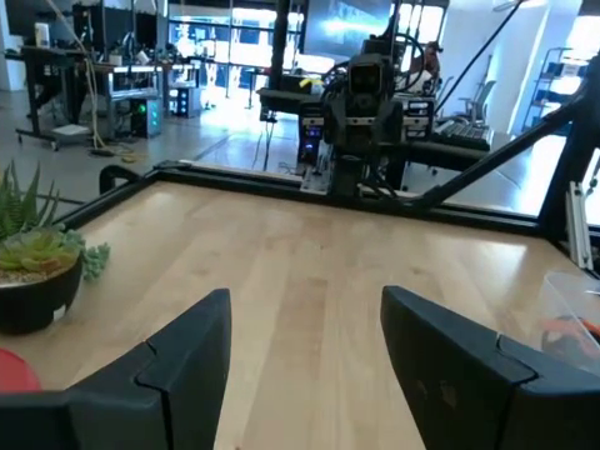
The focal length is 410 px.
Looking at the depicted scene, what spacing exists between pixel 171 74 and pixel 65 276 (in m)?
5.218

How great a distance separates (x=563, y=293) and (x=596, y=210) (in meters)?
3.878

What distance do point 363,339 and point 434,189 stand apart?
1.432 feet

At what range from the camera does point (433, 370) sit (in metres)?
0.082

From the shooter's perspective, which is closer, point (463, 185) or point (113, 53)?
point (463, 185)

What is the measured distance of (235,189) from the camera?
76.2cm

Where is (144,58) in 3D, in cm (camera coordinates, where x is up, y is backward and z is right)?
(187.8, -442.8, -175.3)

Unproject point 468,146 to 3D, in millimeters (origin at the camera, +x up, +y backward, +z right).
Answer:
(210, -1126, 449)

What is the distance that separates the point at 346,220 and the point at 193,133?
4.526 meters

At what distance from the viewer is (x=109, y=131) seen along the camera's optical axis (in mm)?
4142

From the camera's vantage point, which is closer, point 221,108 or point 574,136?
point 574,136

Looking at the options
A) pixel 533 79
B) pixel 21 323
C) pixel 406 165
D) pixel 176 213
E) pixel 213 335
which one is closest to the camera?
pixel 213 335

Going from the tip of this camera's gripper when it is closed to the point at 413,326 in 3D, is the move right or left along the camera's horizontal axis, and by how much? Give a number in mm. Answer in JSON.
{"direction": "right", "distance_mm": 23}

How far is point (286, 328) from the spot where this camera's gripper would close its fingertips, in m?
0.290

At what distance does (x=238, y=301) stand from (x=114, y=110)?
14.358 feet

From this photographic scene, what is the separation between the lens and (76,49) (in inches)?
147.97

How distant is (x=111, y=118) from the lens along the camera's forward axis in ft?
13.428

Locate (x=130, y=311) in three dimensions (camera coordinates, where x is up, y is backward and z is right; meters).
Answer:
(-0.083, -0.374, -0.162)

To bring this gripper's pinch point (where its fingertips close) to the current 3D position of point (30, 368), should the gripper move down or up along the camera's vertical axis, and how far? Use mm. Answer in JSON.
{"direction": "down", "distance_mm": 81}

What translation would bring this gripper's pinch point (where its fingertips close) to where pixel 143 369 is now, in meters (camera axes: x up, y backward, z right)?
(-0.003, 0.048, -0.026)

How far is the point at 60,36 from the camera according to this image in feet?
12.236

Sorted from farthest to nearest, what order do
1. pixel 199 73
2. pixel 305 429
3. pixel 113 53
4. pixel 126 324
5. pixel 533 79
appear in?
pixel 199 73, pixel 533 79, pixel 113 53, pixel 126 324, pixel 305 429

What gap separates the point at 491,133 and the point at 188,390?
140.0 centimetres

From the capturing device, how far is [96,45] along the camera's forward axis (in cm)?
379.5

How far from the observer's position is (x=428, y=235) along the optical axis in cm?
67.5

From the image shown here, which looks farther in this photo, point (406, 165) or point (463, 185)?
point (406, 165)

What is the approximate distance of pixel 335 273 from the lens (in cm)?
50.8
